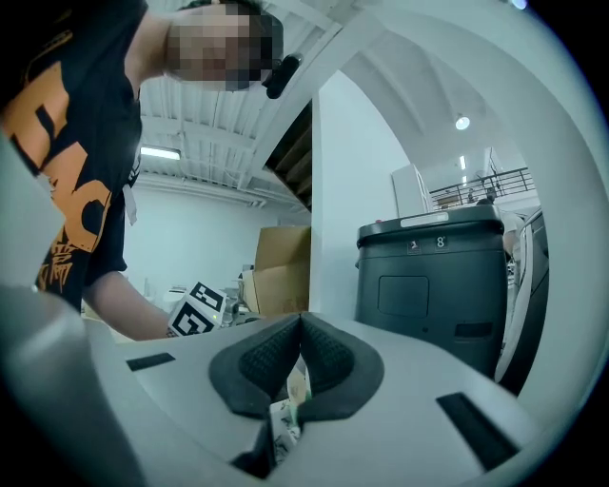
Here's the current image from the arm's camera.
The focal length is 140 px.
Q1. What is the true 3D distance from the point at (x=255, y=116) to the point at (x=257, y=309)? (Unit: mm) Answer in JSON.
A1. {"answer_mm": 2071}

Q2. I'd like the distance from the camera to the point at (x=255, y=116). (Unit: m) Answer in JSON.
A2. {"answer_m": 1.397}

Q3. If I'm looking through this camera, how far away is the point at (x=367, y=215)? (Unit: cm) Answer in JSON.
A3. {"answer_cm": 95.2}

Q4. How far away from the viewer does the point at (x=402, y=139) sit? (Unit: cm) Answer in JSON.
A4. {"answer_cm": 264.2}

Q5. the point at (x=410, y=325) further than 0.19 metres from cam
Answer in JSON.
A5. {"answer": true}

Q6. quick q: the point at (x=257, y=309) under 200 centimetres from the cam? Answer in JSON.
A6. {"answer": true}

